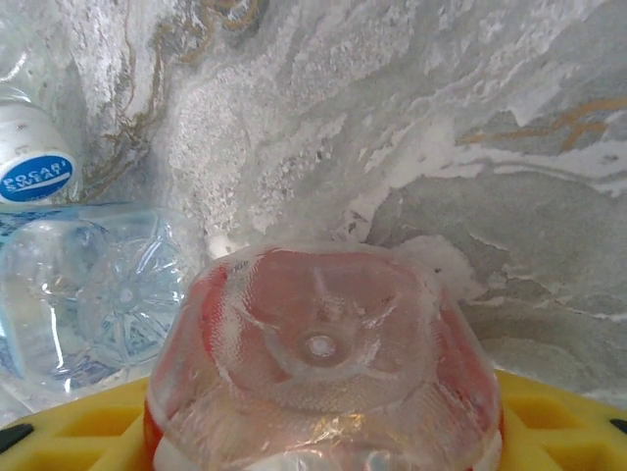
Query: For my depth test, please say which of point 101,261 and point 122,183 is the farther object.
Result: Point 122,183.
Query: i need the depth for point 87,260
I need it in m. Round it.
Result: Approx. 0.12 m.
Query: Which object lies further away from the lens, point 579,253 or point 50,249?
Result: Point 50,249.
Query: What depth would a depth sensor at the camera report for point 200,158, in m? Round it.
Result: Approx. 0.13 m.
Query: Tell me if point 210,111 is nearer to the camera than 0.06 m. (Y/N)
Result: N.
Query: How far are point 200,158 and point 122,183 from each other, in m? Round it.
Result: Approx. 0.05 m.
Query: Calculate the distance from point 101,261 to point 579,253. I need it in m. Round it.
Result: Approx. 0.13 m.
